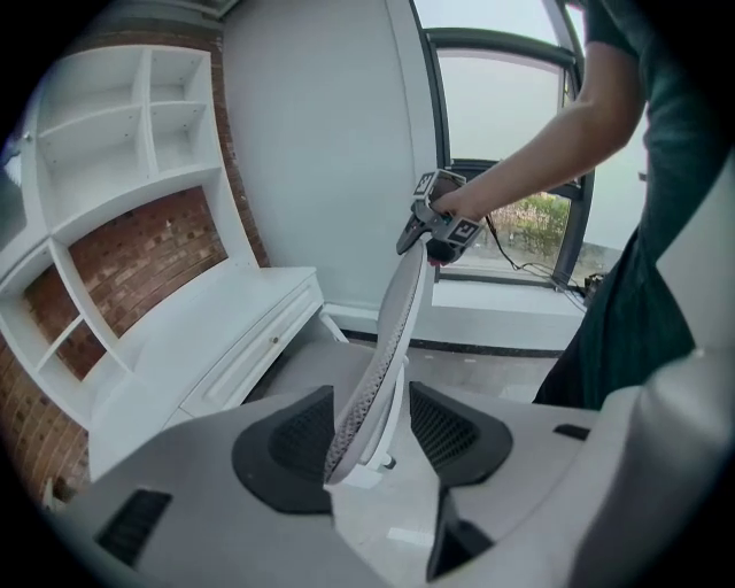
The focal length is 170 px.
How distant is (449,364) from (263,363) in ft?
3.426

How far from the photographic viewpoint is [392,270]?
915mm

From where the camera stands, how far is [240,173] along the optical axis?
0.811 meters

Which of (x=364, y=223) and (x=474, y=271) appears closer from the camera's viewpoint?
(x=364, y=223)

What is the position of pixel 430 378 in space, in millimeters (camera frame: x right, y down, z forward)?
(360, 505, 978)

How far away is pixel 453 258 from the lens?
1.028ft

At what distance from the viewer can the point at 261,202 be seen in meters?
0.899

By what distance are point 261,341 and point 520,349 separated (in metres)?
1.429

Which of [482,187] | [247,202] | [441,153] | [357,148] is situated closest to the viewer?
[482,187]

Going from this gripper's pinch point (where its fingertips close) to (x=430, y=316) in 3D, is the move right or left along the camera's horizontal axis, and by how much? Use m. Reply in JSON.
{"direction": "right", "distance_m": 0.345}

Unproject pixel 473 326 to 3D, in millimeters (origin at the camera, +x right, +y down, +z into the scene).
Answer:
(616, 184, 949)

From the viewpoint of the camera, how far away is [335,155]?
0.653 m

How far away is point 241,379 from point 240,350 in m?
0.083

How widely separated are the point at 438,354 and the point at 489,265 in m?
0.734

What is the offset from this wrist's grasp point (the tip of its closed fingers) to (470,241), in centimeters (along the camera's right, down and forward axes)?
(16.6, -15.0, 16.4)

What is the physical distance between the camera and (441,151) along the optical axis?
68.8 cm

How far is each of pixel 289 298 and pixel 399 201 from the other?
1.973ft

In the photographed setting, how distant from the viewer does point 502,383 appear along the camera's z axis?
0.849 meters

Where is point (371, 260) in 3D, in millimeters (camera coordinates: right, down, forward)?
(1, -195, 918)

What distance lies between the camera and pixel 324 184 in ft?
2.455

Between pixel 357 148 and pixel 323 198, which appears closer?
pixel 357 148

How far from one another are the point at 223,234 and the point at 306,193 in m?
0.489

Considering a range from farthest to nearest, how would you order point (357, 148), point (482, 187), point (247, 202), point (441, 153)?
point (247, 202) → point (441, 153) → point (357, 148) → point (482, 187)

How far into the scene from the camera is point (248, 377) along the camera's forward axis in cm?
40.5

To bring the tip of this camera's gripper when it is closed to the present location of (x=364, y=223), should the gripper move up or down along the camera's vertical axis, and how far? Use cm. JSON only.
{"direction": "up", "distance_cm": 41.2}

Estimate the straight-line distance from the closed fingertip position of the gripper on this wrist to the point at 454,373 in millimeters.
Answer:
1092
